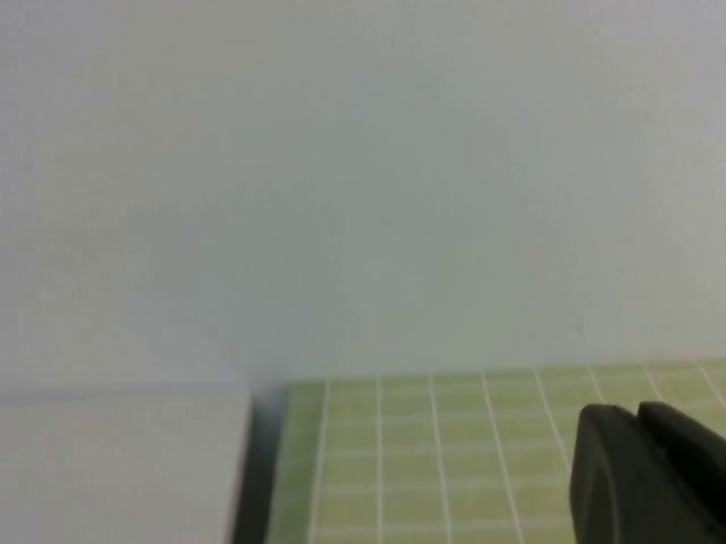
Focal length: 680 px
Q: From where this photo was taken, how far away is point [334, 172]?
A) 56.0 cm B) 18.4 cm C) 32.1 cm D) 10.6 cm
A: A) 56.0 cm
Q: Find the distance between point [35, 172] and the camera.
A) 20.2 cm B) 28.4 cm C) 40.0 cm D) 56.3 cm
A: D) 56.3 cm
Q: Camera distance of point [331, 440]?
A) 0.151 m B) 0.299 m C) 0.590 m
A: C) 0.590 m
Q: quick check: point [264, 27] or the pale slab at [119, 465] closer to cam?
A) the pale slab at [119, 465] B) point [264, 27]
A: B) point [264, 27]
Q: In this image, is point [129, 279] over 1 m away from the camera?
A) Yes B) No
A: B) No
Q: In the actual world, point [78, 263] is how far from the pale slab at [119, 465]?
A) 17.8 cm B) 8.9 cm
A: A) 17.8 cm
